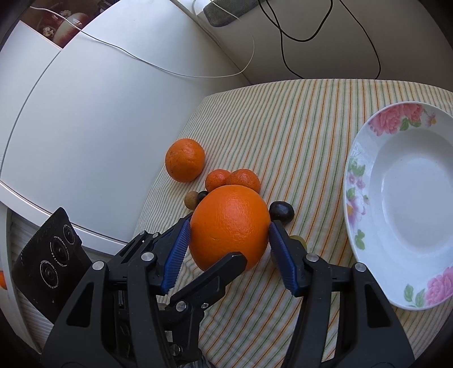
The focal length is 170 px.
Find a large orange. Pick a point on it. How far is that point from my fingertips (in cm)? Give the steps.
Where the fingertips would meet: at (229, 227), depth ≈ 12.9 cm
Large orange: at (184, 157), depth ≈ 25.2 cm
Forward = object depth - fingertip depth = 25.2 - 12.9 = 12.3 cm
Right of the fingertips ≈ -6.5 cm
Down from the fingertips ≈ -6.8 cm
Distance = √(forward² + right² + down²) = √(12.3² + (-6.5)² + (-6.8)²) = 15.5 cm
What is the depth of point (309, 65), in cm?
33.9
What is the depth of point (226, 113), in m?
0.31
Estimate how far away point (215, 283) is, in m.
0.08
